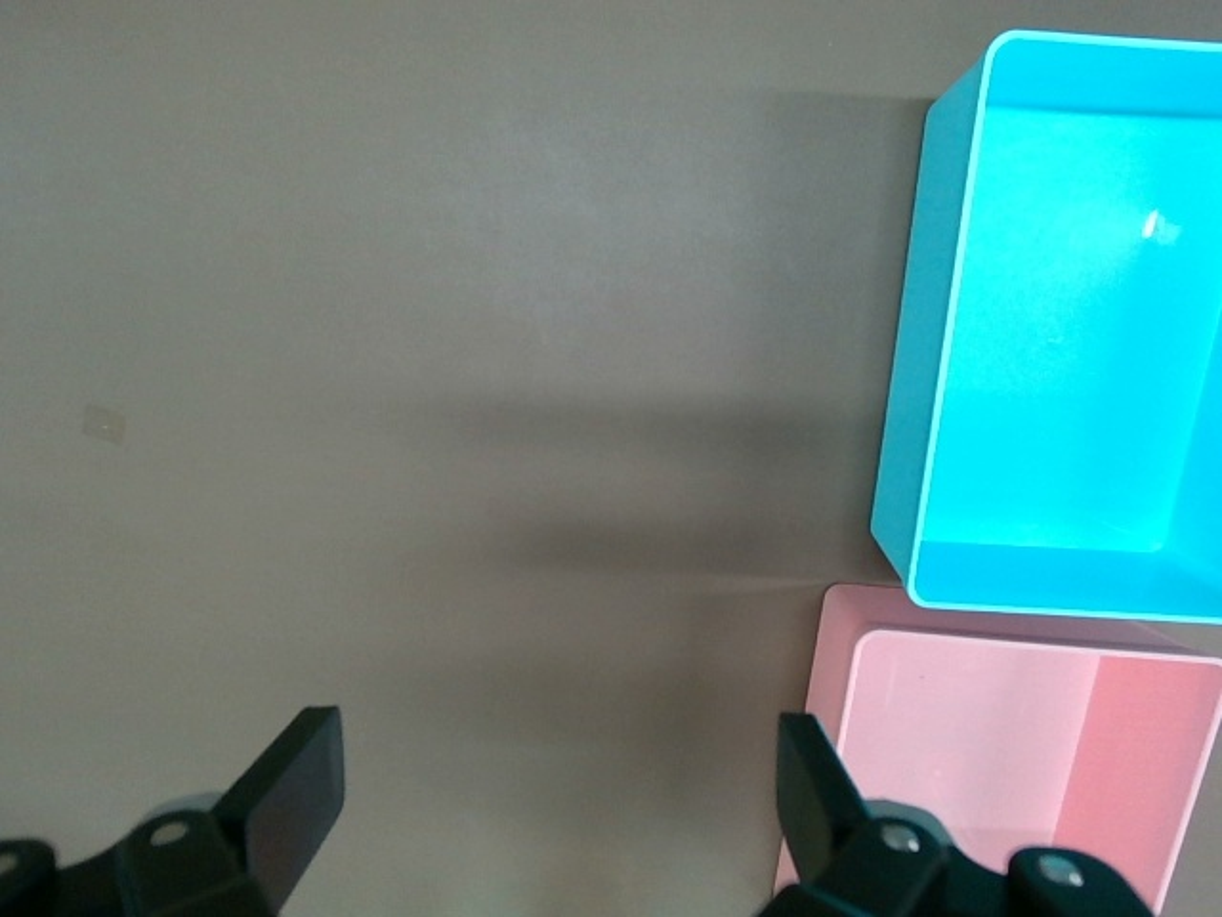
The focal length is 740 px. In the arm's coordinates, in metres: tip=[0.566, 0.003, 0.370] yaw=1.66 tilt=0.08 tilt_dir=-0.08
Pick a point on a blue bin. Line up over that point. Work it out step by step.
Blue bin: pixel (915, 383)
Spot straight below the gripper: (602, 445)
Error right in the image ≈ 0.198 m
Error up in the image ≈ 0.048 m
Image right, in the arm's axes = (cos(yaw), sin(yaw)) = (cos(1.66), sin(1.66)) = (-0.089, 0.996)
Image up, in the arm's axes = (-sin(yaw), cos(yaw)) = (-0.996, -0.089)
Move = error right × image right + error up × image up = 0.198 × (-0.089, 0.996) + 0.048 × (-0.996, -0.089) = (-0.065, 0.193) m
Target = tip + move = (0.566, 0.003) + (-0.065, 0.193) = (0.501, 0.196) m
Length of the move = √((-0.065)² + 0.193²) = 0.204 m
Lined up before moving (within 0.02 m)? 0.204 ≥ 0.02, so no
